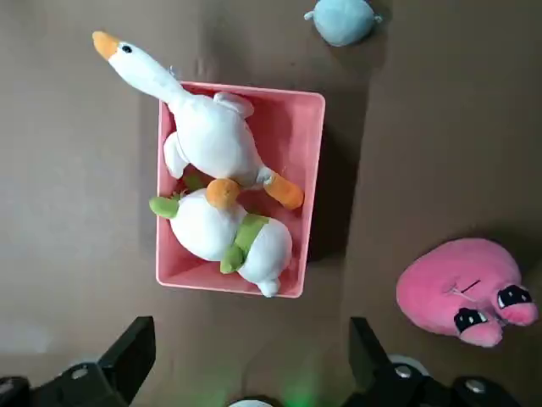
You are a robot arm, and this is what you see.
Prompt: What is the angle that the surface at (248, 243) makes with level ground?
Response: around 22 deg

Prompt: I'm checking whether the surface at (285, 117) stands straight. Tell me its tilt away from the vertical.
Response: around 88 deg

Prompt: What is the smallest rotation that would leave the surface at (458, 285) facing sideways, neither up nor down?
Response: around 31 deg

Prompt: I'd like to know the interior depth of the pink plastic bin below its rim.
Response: around 95 millimetres

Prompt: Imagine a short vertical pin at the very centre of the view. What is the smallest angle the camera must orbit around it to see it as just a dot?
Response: around 12 deg

